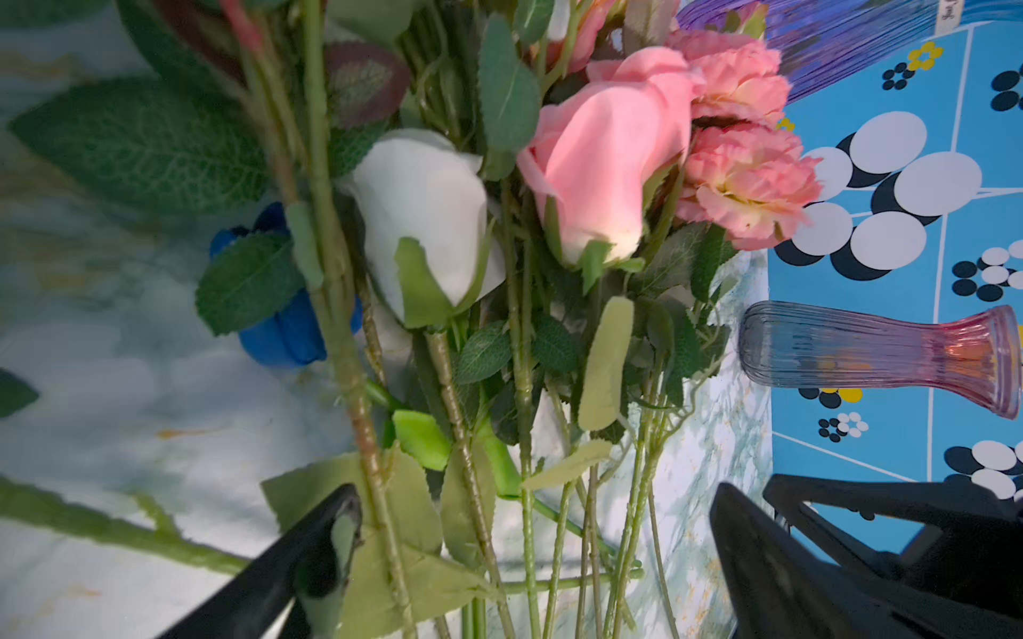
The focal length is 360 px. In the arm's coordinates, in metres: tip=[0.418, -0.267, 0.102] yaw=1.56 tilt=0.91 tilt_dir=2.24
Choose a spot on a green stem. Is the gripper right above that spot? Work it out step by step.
Green stem: pixel (435, 338)
Where the gripper would land: (413, 444)
Offset right in the image ≈ 0.001 m
Offset up in the image ≈ 0.040 m
Image right, in the arm's axes = (cos(yaw), sin(yaw)) = (cos(1.56), sin(1.56)) = (0.011, 1.000)
Image up, in the arm's axes = (-sin(yaw), cos(yaw)) = (-1.000, 0.011)
Move = offset right × image right + offset up × image up = 0.001 × (0.011, 1.000) + 0.040 × (-1.000, 0.011) = (-0.040, 0.001) m
New position = tip + move = (0.418, -0.267) + (-0.040, 0.001) = (0.378, -0.266) m
Distance to move = √((-0.040)² + 0.001²) = 0.040 m
Lined up (within 0.02 m)? 0.040 ≥ 0.02, so no
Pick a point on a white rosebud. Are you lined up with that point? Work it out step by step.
White rosebud: pixel (413, 185)
Where the gripper would land: (413, 444)
Offset right in the image ≈ -0.021 m
Offset up in the image ≈ 0.083 m
Image right, in the arm's axes = (cos(yaw), sin(yaw)) = (cos(1.56), sin(1.56)) = (0.011, 1.000)
Image up, in the arm's axes = (-sin(yaw), cos(yaw)) = (-1.000, 0.011)
Move = offset right × image right + offset up × image up = -0.021 × (0.011, 1.000) + 0.083 × (-1.000, 0.011) = (-0.083, -0.020) m
New position = tip + move = (0.418, -0.267) + (-0.083, -0.020) = (0.335, -0.287) m
Distance to move = √((-0.083)² + (-0.020)²) = 0.085 m
Lined up (within 0.02 m)? 0.085 ≥ 0.02, so no
